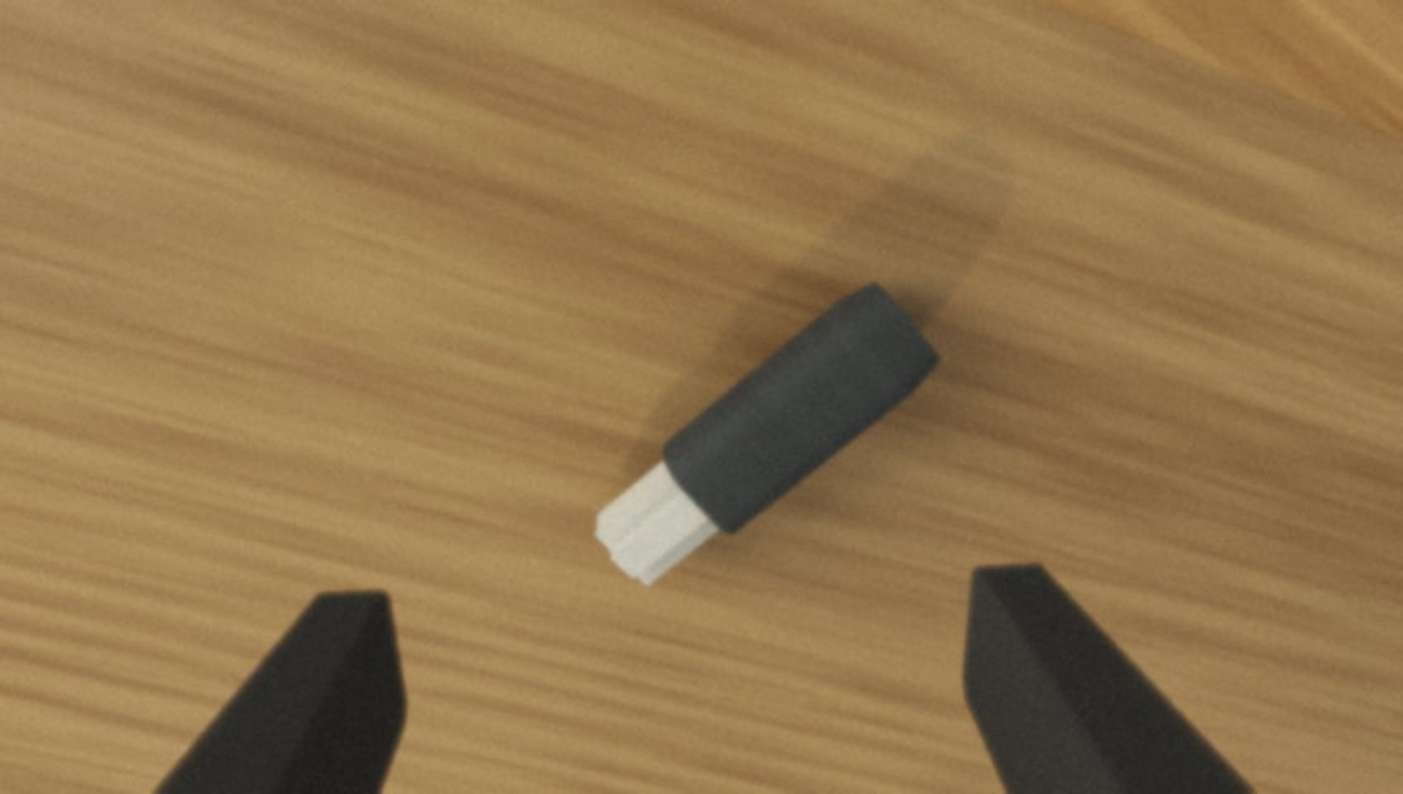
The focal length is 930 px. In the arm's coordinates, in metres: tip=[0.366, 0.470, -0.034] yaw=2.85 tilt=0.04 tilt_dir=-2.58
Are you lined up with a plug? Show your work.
Plug: at (770, 430)
Where the gripper would land: (672, 481)
Offset right in the image ≈ 0.014 m
Offset up in the image ≈ 0.008 m
Image right, in the arm's axes = (cos(yaw), sin(yaw)) = (cos(2.85), sin(2.85)) = (-0.958, 0.287)
Image up, in the arm's axes = (-sin(yaw), cos(yaw)) = (-0.287, -0.958)
Move = offset right × image right + offset up × image up = 0.014 × (-0.958, 0.287) + 0.008 × (-0.287, -0.958) = (-0.016, -0.004) m
New position = tip + move = (0.366, 0.470) + (-0.016, -0.004) = (0.350, 0.466) m
Length of the move = √((-0.016)² + (-0.004)²) = 0.016 m
Lined up (within 0.02 m)? 0.016 < 0.02, so yes
